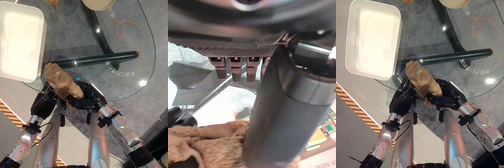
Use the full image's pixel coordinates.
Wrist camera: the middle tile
Measured from the camera, the point at x=256, y=63 is 12cm away.
A straight line from the point at x=269, y=109 to the point at x=261, y=150 would be 3cm long.
From the viewpoint of this photo, the point at x=231, y=34 is 5cm away.
Measured point to point, the point at x=256, y=63 and the point at x=231, y=34 are 8cm apart.
The point at x=261, y=150 is at a depth of 8cm.
Depth-wise, of the point at x=297, y=49 and the point at x=223, y=72, the nearer is the point at x=297, y=49.
The distance from the camera to the point at x=324, y=86 is 5cm.
The scene depth at the point at x=269, y=109 is 7cm.
